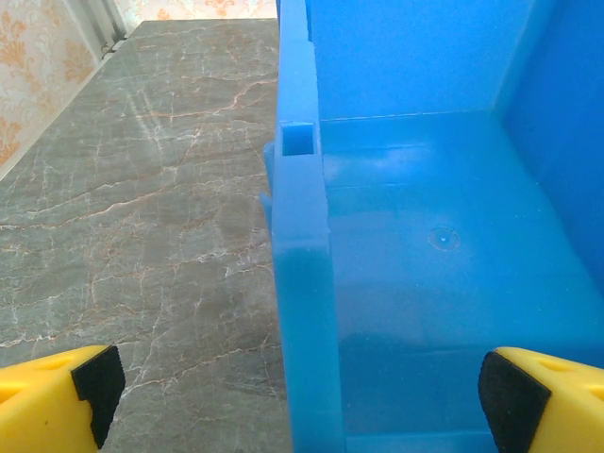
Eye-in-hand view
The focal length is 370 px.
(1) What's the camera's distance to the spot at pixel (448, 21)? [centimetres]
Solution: Looks like 22.1 centimetres.
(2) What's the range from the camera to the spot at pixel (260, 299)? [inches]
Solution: The depth is 7.3 inches.
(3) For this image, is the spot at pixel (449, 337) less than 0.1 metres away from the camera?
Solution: no
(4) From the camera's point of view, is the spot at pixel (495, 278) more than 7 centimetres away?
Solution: yes
